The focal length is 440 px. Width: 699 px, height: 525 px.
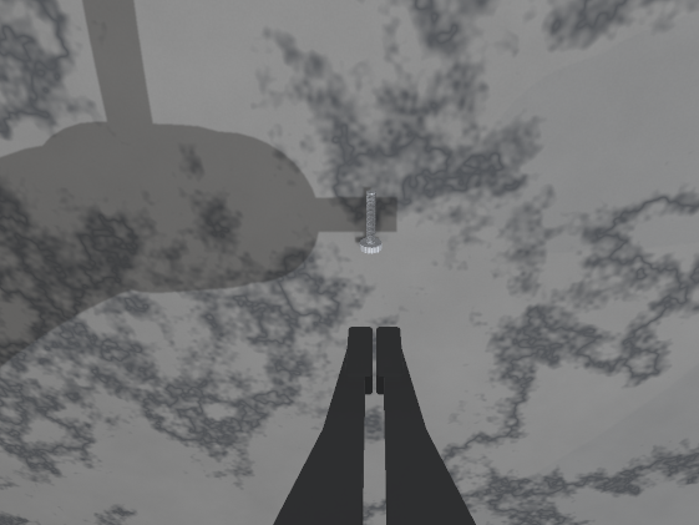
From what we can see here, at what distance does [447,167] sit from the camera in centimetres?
17.4

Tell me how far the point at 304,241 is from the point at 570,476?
0.232 metres

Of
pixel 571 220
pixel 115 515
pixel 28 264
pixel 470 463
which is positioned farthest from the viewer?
pixel 115 515

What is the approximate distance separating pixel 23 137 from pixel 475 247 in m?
0.189

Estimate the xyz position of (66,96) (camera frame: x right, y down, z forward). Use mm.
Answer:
(-105, -62, 169)

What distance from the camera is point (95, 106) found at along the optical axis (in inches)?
6.71

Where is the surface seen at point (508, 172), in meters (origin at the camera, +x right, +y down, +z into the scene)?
(0.064, -0.036, 0.174)

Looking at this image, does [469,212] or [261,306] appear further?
[261,306]

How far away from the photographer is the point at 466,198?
18.1cm

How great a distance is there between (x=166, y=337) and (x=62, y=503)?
7.78 inches

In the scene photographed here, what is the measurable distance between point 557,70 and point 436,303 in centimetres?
10.8

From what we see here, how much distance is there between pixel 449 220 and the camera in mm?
186

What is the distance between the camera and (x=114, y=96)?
16.8 cm

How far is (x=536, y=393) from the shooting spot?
0.779 feet

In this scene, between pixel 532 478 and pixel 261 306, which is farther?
pixel 532 478

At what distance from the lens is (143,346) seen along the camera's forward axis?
235 mm

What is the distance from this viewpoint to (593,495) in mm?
284

